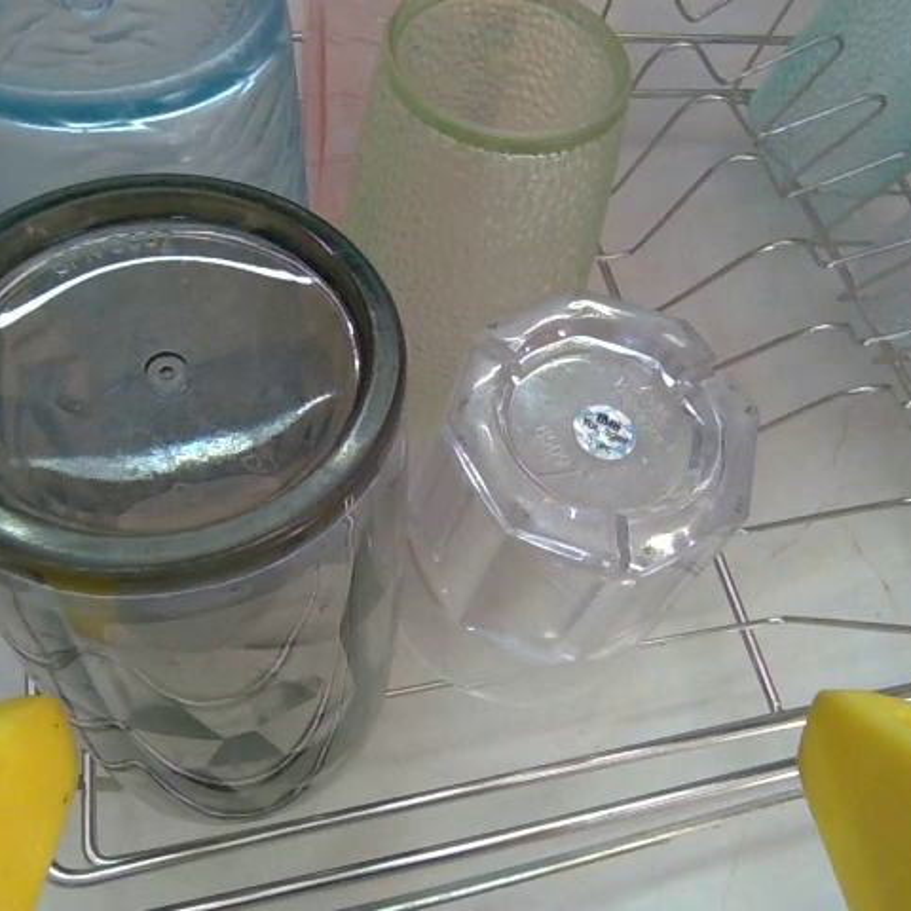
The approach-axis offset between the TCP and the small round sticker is 2.9 in.
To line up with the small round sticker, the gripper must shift right.
